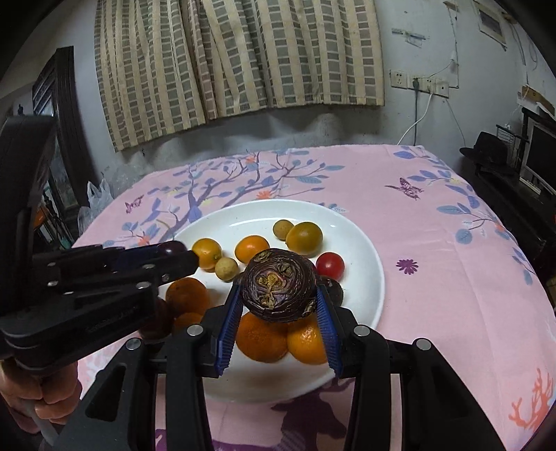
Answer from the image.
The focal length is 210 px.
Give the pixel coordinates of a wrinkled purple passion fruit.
[278, 284]
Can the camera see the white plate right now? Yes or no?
yes
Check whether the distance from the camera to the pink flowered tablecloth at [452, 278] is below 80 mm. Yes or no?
no
